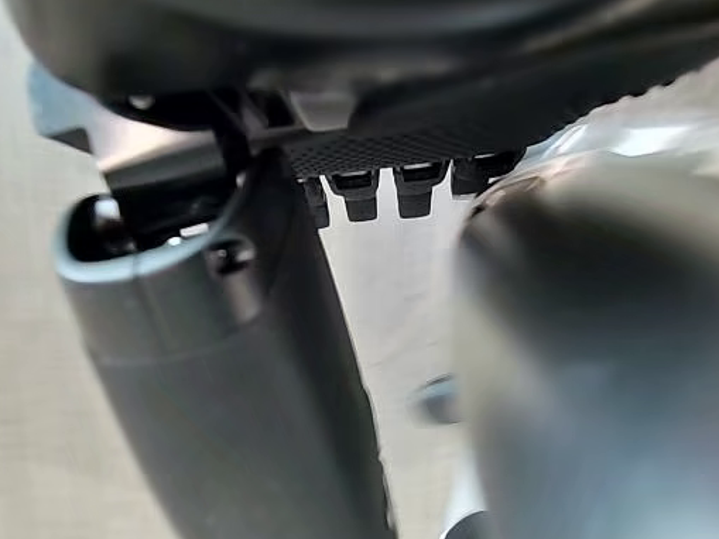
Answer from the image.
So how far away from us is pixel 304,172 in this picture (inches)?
3.5 inches

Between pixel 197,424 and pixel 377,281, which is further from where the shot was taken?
pixel 377,281

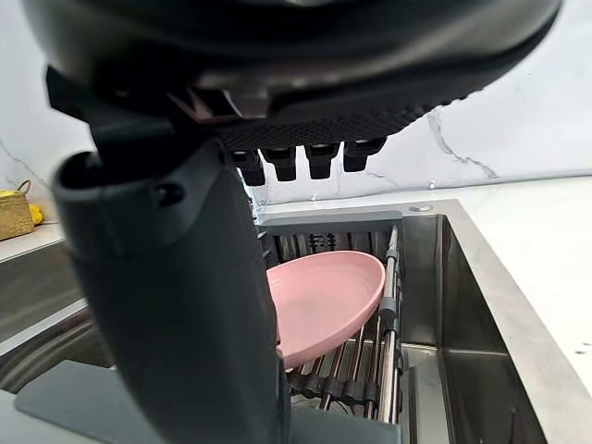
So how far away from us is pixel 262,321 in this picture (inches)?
2.6 inches

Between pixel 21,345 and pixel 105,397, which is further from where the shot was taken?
pixel 21,345

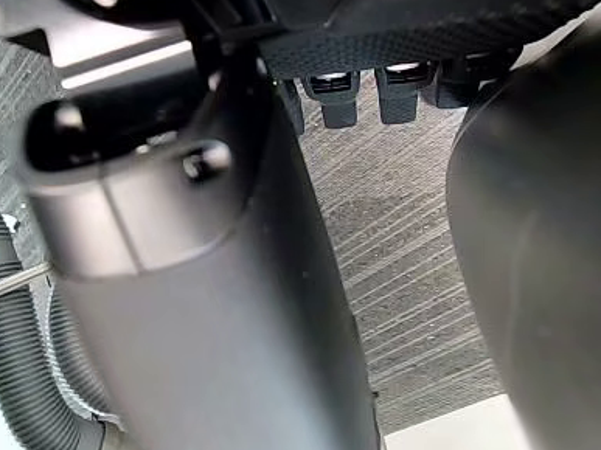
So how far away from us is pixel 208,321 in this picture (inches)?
2.2 inches

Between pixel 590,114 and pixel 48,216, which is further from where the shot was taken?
pixel 590,114

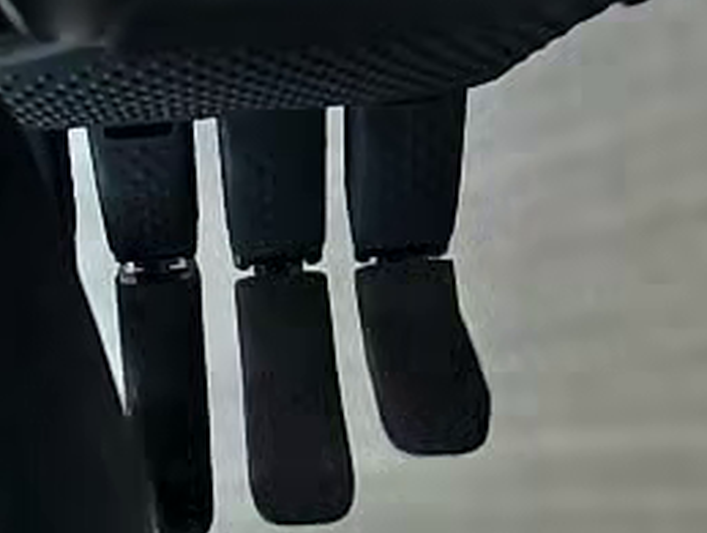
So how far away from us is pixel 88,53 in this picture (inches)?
2.9 inches

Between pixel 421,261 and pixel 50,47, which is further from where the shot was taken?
pixel 421,261

